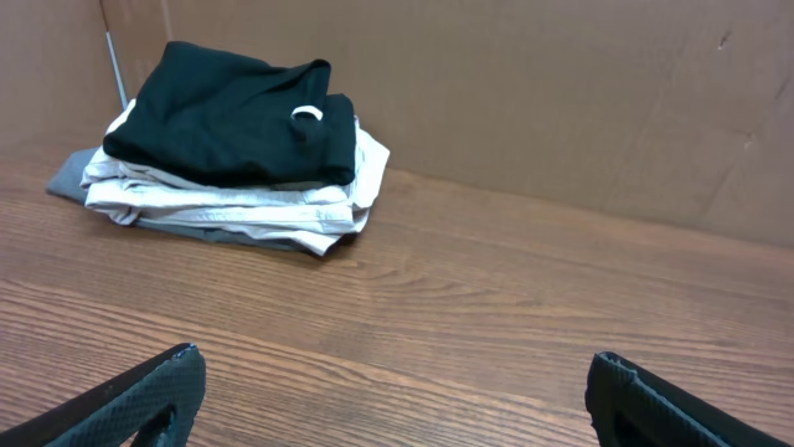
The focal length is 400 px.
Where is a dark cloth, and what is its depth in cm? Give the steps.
Position in the image: (211, 130)
Edges: (135, 106), (354, 134)
Size in pixels = √((354 − 135)² + (134 − 106)²) = 221 px
Physical size ≈ 21.3 cm
Depth = focal length × physical size / size in pixels = 400 × 21.3 / 221 = 38.6 cm
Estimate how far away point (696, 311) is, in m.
0.424
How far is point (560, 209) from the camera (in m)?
0.596
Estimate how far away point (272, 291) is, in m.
0.353
